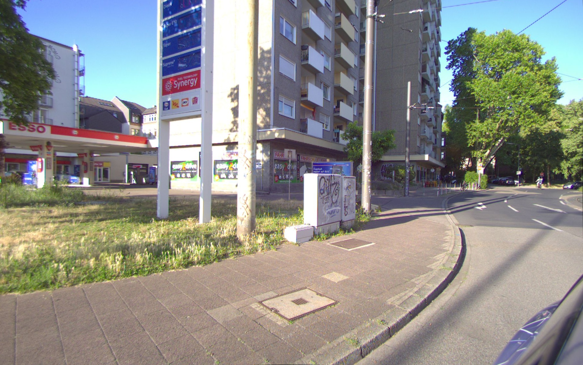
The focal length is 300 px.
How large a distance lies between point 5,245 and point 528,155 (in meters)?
79.6

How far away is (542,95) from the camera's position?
1637 inches

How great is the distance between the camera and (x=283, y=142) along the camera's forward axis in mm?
21821

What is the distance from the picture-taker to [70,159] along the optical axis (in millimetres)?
43047

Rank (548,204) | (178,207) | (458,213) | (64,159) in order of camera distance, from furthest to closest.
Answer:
(64,159), (548,204), (458,213), (178,207)

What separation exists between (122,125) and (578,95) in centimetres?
9233

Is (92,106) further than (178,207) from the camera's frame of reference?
Yes

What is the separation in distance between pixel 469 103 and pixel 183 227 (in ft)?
219

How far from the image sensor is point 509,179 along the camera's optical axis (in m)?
64.9

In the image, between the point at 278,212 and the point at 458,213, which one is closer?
the point at 278,212

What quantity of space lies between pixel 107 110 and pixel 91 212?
8025 centimetres

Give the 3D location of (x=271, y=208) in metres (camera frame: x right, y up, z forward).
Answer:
(-0.55, -0.95, 9.98)

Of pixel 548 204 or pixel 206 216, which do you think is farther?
pixel 548 204

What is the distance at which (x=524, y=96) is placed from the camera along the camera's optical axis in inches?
1639

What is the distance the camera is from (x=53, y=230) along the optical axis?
20.5 feet

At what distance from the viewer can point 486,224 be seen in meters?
10.1

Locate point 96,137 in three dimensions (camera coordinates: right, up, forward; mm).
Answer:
(-14862, 3107, 23459)

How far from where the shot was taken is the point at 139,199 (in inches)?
476

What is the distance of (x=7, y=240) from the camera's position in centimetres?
517

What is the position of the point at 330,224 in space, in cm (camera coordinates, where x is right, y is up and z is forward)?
(101, -103, 709)

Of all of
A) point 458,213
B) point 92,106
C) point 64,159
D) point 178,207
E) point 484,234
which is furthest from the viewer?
point 92,106

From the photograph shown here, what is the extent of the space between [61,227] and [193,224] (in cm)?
281

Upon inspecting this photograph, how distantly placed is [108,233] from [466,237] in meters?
8.54
